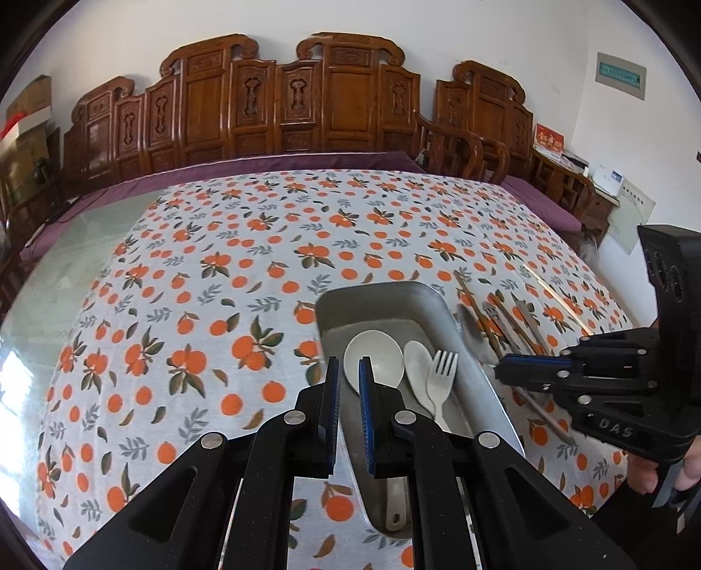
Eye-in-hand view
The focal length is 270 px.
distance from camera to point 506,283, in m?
It's about 0.367 m away.
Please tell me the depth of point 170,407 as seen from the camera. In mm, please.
197 mm from the camera.
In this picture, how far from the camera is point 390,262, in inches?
14.6 in from the camera.
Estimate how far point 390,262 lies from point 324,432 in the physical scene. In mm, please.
About 316 mm.
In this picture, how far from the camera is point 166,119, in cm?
The depth is 87.4 cm.
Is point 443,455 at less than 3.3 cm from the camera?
no
